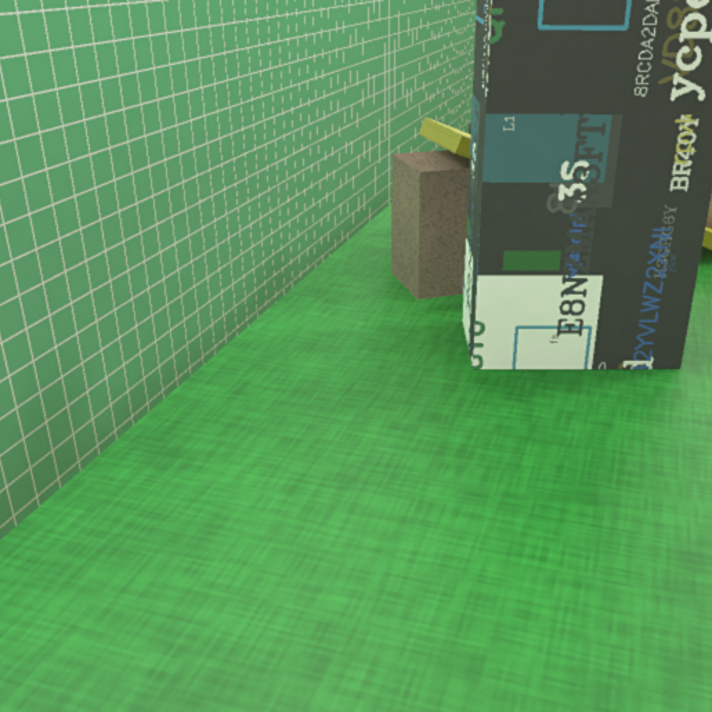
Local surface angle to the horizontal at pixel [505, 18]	90 deg
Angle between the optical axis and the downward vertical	64 deg
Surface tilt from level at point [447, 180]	90 deg
